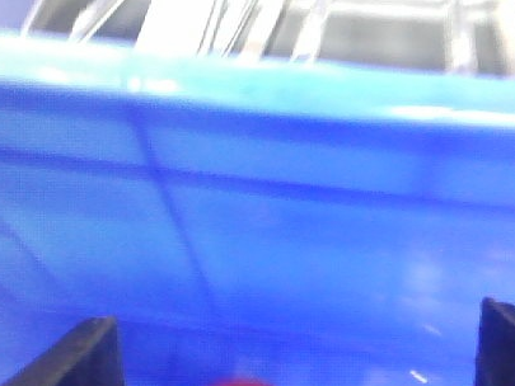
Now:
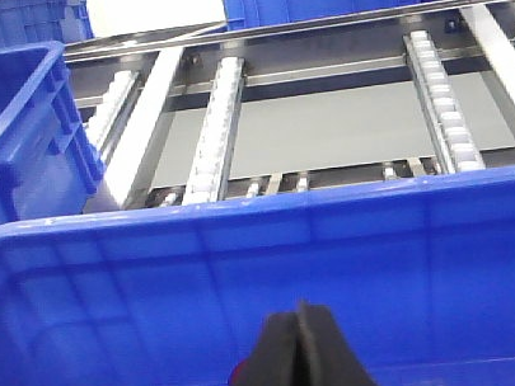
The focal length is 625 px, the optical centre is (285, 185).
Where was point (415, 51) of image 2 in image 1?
out of view
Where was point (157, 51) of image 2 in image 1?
out of view
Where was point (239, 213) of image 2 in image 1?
[240, 113]
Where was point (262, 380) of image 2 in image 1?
on the gripper
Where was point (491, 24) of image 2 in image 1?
out of view
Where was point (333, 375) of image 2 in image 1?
on the gripper
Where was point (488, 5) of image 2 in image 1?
out of view
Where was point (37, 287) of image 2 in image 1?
out of view
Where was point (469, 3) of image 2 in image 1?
out of view
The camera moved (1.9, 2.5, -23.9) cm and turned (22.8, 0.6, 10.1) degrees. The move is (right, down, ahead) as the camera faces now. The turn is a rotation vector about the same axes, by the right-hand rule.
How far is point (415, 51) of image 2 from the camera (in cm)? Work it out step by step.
Same point in image 1: out of view, so can't triangulate
Depth by eye ≈ 94.9 cm
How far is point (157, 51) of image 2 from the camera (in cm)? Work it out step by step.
Same point in image 1: out of view, so can't triangulate
Depth by eye ≈ 103.1 cm
